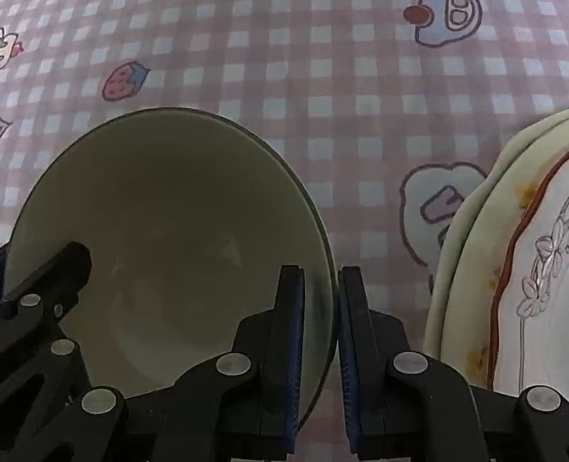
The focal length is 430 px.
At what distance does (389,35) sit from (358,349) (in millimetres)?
190

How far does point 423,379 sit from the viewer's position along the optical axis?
75mm

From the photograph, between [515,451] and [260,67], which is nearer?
[515,451]

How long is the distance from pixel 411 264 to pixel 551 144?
0.264 feet

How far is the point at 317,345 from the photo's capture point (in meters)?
0.112

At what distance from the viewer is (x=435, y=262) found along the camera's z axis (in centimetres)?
18.6

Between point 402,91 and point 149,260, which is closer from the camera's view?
point 149,260

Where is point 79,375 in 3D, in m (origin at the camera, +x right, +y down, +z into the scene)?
(-0.054, 0.040, 0.101)

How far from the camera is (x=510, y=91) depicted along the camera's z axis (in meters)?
0.197

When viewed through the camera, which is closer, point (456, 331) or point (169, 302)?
point (456, 331)

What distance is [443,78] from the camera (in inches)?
8.08

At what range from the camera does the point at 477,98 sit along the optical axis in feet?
0.655

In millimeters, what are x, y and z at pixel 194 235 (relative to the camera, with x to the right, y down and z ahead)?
(-34, 2, 160)

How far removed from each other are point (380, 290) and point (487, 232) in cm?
5.9

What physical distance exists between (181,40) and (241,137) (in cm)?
14.5

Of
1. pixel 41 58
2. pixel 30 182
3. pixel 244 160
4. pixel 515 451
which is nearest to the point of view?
pixel 515 451

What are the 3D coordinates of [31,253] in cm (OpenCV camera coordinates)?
(-9.6, 1.2, 14.3)

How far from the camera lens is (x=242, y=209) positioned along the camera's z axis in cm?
14.6

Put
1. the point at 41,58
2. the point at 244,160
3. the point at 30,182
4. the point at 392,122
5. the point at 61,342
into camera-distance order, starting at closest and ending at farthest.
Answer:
the point at 61,342 < the point at 244,160 < the point at 392,122 < the point at 30,182 < the point at 41,58

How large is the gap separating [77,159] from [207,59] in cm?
11.6

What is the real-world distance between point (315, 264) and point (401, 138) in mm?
109

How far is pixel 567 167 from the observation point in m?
0.133

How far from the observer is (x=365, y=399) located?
0.247 feet
